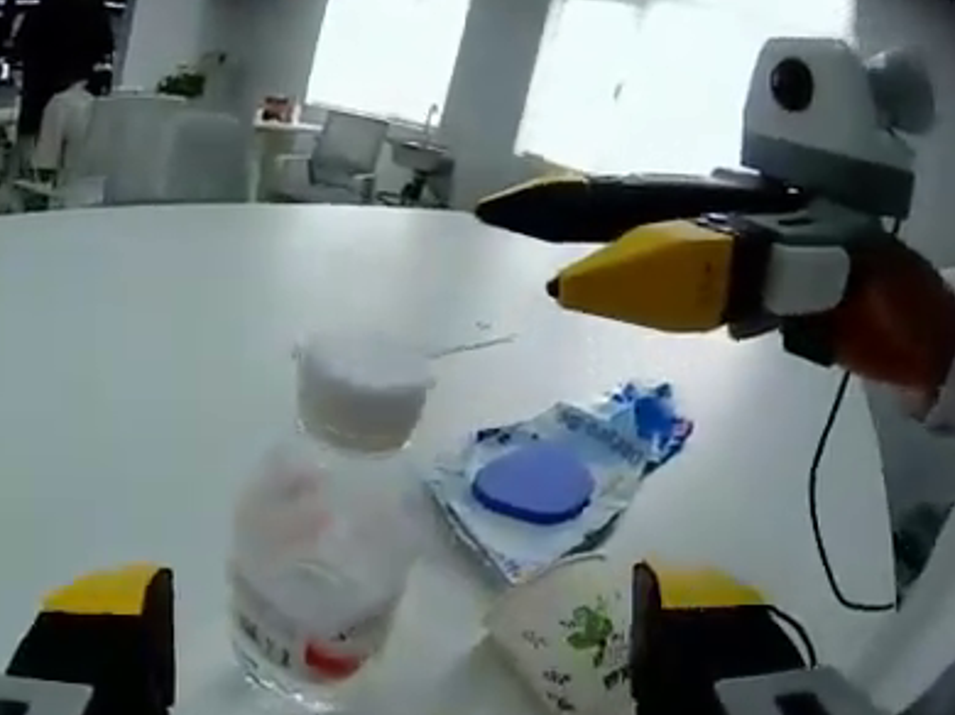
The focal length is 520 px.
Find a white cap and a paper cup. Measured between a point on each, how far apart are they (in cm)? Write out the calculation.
White cap: at (363, 380), depth ~ 11.6 cm
Paper cup: at (564, 625), depth ~ 19.9 cm
Offset across the image ~ 14.2 cm
Depth offset = 19.9 - 11.6 = 8.3 cm
Distance = sqrt(offset across the image**2 + depth offset**2) = sqrt(14.2**2 + 8.3**2) = 16.4 cm
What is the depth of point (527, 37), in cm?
265.7
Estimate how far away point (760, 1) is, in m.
1.688
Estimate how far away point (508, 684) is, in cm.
22.0
